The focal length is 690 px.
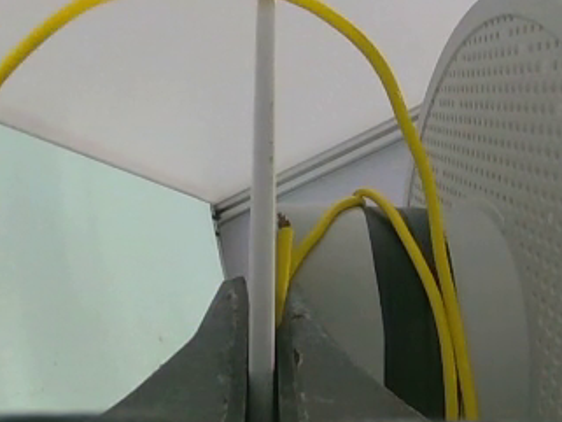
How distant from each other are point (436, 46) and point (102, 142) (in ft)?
1.48

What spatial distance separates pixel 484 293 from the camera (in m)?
0.15

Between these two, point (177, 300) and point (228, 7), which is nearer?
point (228, 7)

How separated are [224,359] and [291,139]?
92.7 cm

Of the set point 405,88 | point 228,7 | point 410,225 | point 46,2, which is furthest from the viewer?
point 405,88

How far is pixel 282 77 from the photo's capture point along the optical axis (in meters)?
0.86

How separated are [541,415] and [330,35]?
27.82 inches

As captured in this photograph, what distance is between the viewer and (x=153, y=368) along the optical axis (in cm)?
84.8

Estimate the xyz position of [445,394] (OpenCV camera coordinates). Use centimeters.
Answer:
(3.6, 4.0, 14.9)

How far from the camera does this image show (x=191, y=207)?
42.05 inches

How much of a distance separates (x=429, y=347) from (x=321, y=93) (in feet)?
2.60

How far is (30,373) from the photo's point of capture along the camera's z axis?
0.69 metres

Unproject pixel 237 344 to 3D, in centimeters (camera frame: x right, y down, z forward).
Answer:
(-0.7, 2.1, 10.7)

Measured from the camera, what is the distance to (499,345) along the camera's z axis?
15.0 centimetres

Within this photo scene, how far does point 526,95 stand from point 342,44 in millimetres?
696

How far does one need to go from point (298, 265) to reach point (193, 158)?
2.786 ft

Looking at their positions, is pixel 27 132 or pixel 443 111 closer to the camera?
pixel 443 111

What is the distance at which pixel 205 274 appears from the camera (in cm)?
103.1

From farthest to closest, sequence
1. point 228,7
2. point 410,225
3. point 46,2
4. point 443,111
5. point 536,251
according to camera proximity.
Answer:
point 228,7, point 46,2, point 443,111, point 410,225, point 536,251

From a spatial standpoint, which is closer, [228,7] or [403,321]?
[403,321]

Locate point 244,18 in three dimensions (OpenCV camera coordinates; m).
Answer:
(-0.040, -0.207, 0.738)

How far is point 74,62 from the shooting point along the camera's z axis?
2.405ft

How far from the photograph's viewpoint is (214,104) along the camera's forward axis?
0.88 meters
